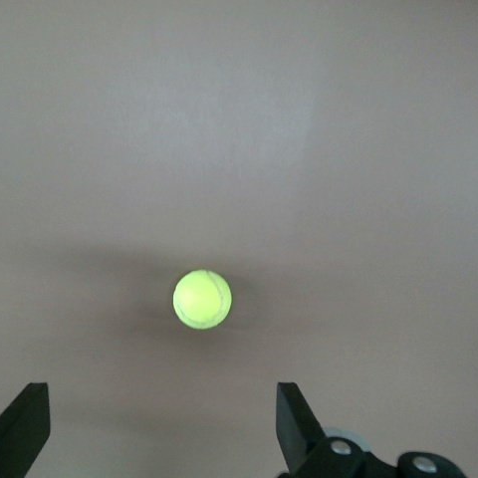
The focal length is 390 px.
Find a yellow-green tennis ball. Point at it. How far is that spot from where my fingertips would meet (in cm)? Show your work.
Where the fingertips would meet: pixel (164, 389), depth ≈ 16.4 cm
Yellow-green tennis ball: pixel (201, 294), depth ≈ 42.2 cm
Ahead = object depth - fingertip depth = 42.2 - 16.4 = 25.8 cm
Right of the fingertips ≈ 2.5 cm
Down from the fingertips ≈ -0.7 cm
Straight-line distance = √(ahead² + right² + down²) = √(25.8² + 2.5² + (-0.7)²) = 25.9 cm
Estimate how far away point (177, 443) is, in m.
0.505
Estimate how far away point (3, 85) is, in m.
0.443
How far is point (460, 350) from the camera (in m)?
0.479
